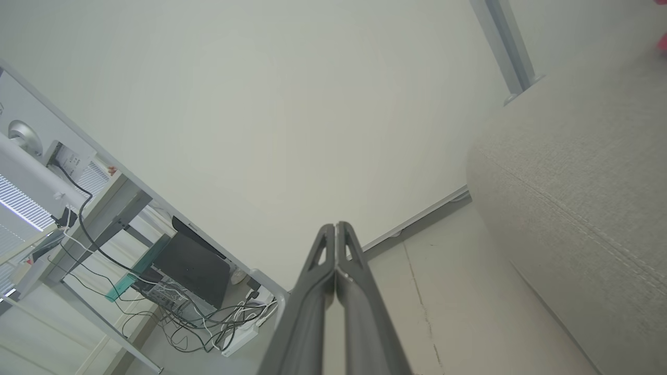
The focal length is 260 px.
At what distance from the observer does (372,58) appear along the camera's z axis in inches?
24.34

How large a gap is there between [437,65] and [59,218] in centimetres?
182.7

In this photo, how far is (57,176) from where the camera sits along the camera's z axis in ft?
3.122

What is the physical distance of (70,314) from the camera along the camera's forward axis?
1983 millimetres

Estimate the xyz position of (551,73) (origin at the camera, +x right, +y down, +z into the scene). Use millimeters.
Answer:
(347, -217, 394)

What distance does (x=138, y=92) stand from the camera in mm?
651

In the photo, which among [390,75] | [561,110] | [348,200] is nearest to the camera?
[561,110]

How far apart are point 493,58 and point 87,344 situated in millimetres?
3176

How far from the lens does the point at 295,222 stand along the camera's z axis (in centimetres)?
84.9

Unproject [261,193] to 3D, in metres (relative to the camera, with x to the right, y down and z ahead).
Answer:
(-0.224, -0.048, 0.795)

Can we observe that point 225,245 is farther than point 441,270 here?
Yes

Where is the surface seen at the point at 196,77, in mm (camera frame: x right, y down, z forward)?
(-347, -332, 635)

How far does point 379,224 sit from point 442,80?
0.450 metres

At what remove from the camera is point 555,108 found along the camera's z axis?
1.022 feet

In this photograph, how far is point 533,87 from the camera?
398 mm

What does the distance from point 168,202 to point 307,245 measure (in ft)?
1.535

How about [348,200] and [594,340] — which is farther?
[348,200]

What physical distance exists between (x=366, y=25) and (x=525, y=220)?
0.547 metres

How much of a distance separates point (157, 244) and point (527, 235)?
1.847 m

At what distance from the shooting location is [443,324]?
0.602 m

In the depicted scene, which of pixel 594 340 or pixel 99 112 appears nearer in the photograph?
pixel 594 340

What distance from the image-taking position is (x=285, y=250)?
0.908 meters

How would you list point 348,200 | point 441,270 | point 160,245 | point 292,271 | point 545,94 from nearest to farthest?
1. point 545,94
2. point 441,270
3. point 348,200
4. point 292,271
5. point 160,245
